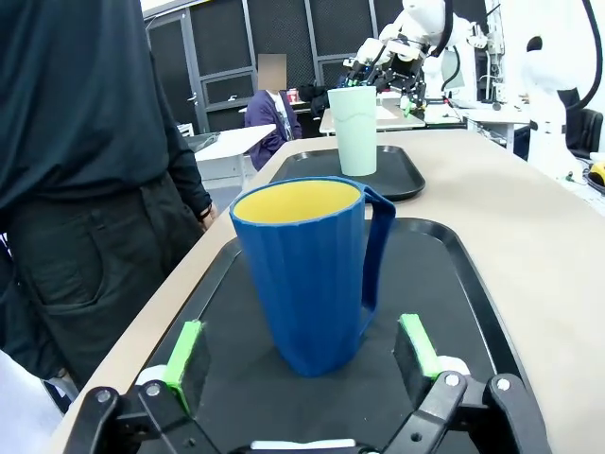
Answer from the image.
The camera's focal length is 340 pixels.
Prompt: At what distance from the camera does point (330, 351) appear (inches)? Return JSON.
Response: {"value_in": 8.1}

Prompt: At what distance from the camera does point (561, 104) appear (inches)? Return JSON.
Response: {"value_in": 28.0}

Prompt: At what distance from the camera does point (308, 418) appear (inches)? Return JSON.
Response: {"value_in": 7.3}

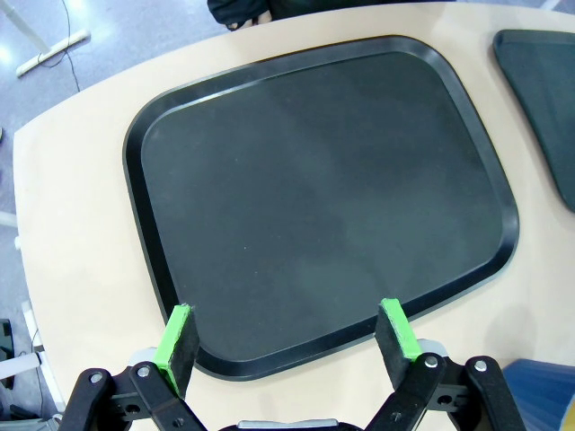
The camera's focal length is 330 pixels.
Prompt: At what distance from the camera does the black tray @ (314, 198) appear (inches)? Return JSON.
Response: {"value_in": 10.8}

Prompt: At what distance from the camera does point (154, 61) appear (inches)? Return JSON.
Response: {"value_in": 11.6}

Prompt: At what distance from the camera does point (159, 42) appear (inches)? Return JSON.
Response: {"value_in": 49.2}

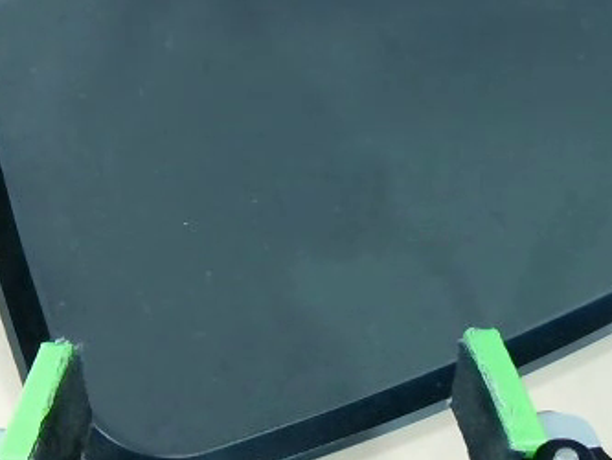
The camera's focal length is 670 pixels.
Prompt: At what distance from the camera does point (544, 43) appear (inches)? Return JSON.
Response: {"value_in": 11.2}

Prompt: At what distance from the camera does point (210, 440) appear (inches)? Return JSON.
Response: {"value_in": 10.3}

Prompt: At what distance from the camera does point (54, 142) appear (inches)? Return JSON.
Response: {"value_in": 10.3}

